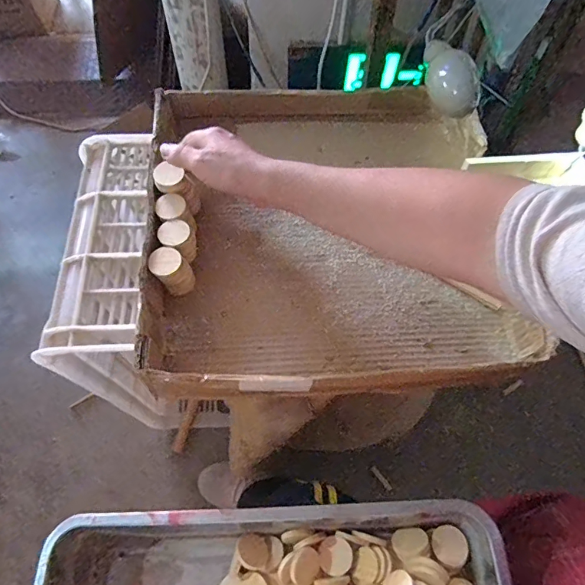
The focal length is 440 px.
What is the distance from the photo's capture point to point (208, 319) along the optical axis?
494mm

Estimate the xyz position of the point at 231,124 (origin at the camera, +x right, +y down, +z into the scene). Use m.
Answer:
(-0.084, -0.232, 0.605)

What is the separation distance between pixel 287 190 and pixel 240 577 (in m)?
0.395

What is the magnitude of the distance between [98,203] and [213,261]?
18.5 centimetres

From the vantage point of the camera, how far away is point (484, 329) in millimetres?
504

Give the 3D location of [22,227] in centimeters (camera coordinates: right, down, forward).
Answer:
(-77.8, -18.8, 126.2)

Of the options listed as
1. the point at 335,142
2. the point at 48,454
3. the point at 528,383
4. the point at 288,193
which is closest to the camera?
the point at 288,193

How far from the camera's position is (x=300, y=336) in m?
0.486

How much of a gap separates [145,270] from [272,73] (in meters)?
0.624

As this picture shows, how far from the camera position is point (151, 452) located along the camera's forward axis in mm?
985

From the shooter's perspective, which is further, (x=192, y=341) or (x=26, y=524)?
(x=26, y=524)

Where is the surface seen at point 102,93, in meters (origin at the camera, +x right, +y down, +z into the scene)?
(-0.615, -0.646, 1.423)

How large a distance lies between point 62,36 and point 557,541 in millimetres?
1909

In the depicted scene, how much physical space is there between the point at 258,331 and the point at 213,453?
0.615 meters

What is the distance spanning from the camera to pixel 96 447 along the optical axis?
0.998 m

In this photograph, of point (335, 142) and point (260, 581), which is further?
point (335, 142)

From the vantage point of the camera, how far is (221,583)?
45.8 cm

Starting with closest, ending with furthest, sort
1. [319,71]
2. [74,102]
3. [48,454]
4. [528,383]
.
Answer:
[528,383], [319,71], [48,454], [74,102]

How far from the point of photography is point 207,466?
0.984 m

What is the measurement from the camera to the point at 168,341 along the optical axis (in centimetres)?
47.6

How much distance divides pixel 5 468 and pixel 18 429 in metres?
0.087

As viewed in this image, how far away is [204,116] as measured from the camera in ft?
1.955
